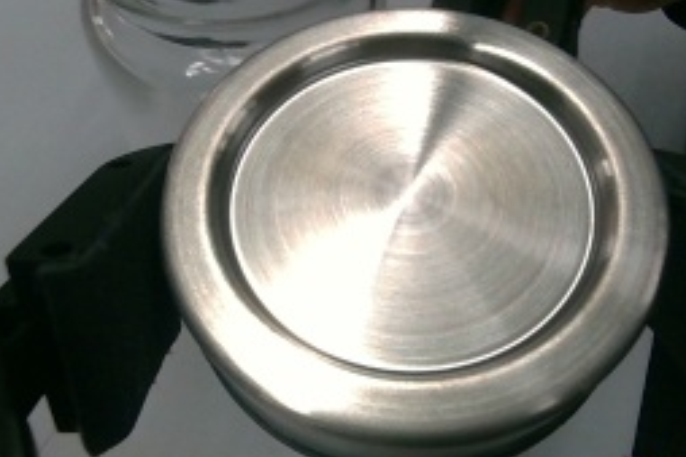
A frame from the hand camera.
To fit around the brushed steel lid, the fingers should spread 2.8 in.
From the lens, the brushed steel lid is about 3.5 in away.
